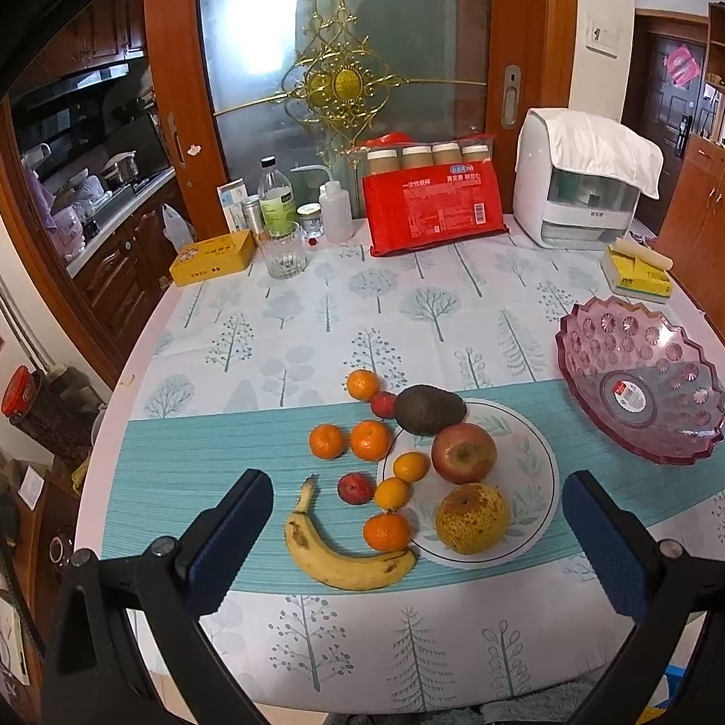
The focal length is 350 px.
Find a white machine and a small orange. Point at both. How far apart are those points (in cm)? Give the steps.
White machine: at (582, 168), depth ≈ 48.7 cm
Small orange: at (326, 439), depth ≈ 36.2 cm
Difference in the image plane ≈ 59.7 cm
Depth difference = 48.7 - 36.2 = 12.5 cm
Distance = √(difference in the image plane² + depth difference²) = √(59.7² + 12.5²) = 61.0 cm
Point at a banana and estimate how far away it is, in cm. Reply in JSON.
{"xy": [332, 569], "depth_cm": 27.9}
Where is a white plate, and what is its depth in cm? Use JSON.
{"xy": [526, 475], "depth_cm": 36.7}
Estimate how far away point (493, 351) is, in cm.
48.3
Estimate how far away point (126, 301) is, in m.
1.17
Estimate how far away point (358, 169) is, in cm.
54.9
